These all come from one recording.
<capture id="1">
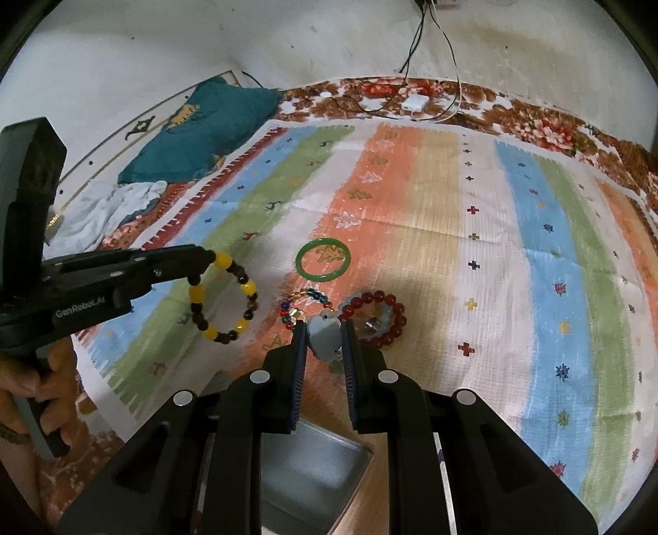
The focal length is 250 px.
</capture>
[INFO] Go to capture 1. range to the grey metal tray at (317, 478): 16.5 cm
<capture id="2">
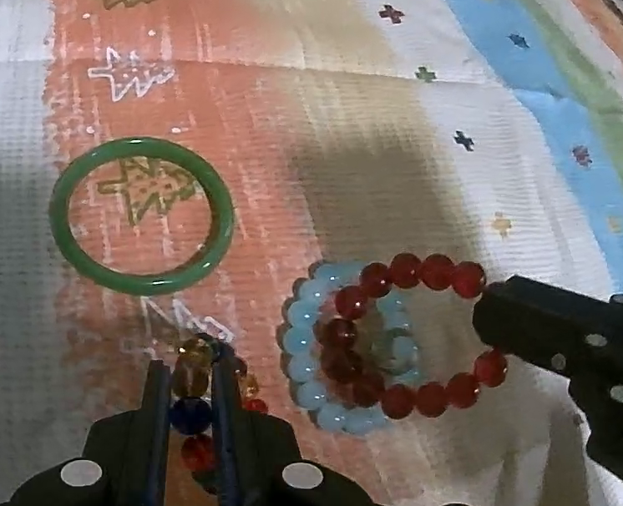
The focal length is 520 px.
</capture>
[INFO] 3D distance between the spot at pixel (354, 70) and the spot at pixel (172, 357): 20.6 cm
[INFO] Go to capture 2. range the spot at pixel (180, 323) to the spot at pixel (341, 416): 7.2 cm
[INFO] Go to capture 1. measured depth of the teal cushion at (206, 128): 63.8 cm
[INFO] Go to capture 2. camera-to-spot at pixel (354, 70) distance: 29.8 cm
